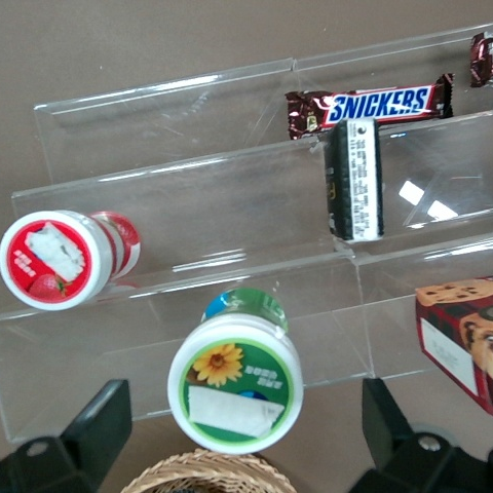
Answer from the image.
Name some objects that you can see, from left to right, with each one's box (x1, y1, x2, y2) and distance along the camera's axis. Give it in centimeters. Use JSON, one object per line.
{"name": "green white round container", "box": [167, 288, 304, 454], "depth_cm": 15.5}
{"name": "Snickers candy bar", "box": [286, 74, 453, 140], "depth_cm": 33.4}

